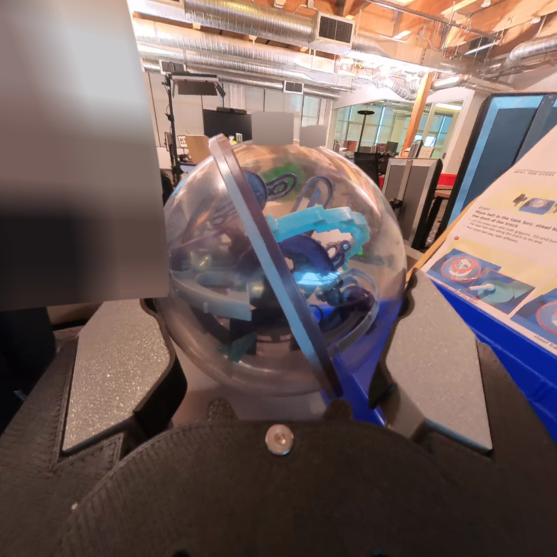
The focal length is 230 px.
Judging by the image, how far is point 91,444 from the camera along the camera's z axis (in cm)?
5.2

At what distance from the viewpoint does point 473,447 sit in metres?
0.053

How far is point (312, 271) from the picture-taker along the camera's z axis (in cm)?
9.8

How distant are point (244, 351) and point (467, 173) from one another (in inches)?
30.11

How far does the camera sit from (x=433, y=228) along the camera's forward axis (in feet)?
10.753

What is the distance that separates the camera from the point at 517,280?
30.1 cm

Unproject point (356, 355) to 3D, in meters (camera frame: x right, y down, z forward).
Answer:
(0.036, 0.035, 0.108)

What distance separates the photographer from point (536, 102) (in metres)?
0.520

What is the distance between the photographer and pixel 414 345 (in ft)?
0.251

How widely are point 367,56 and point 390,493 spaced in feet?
20.488

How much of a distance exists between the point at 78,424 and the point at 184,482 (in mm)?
32

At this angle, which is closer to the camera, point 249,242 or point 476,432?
point 476,432

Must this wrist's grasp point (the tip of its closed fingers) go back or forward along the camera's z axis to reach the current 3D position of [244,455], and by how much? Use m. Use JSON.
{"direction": "back", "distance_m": 0.106}

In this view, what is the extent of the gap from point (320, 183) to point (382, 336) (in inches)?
3.11

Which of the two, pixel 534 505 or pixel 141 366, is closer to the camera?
pixel 534 505

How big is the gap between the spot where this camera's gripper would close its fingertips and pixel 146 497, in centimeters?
12.5

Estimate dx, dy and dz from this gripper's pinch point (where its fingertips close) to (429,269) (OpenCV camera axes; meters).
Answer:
(0.260, -0.002, 0.249)

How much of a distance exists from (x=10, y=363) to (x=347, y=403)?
15.73 inches

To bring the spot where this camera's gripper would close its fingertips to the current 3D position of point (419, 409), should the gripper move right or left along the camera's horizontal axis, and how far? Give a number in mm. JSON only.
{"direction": "right", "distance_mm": 36}

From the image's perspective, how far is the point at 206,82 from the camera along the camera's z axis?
4.715ft

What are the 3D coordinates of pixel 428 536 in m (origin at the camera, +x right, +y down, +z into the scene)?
(0.025, 0.042, 0.038)

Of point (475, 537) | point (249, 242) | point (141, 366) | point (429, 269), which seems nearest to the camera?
point (475, 537)

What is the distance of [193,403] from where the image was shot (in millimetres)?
265

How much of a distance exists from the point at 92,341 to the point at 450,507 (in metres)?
0.100

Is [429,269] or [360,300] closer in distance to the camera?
[360,300]

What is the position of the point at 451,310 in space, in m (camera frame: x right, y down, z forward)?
(0.068, 0.013, 0.091)

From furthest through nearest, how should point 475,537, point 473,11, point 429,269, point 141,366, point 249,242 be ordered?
point 473,11 > point 429,269 > point 249,242 > point 141,366 > point 475,537
